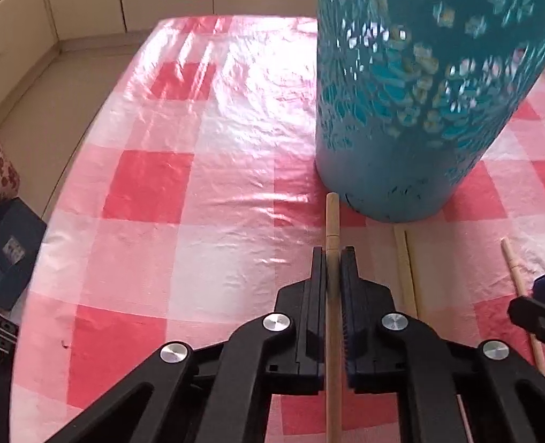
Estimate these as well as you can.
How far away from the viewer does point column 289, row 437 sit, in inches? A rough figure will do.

Around 5 inches.

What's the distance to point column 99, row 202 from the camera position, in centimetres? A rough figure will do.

Around 19 centimetres.

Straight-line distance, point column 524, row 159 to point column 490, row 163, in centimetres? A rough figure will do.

Around 4 centimetres.

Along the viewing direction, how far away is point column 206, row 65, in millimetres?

Around 273 millimetres.

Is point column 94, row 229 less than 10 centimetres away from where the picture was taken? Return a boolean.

False

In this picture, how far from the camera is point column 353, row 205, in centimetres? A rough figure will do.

Around 19 centimetres.

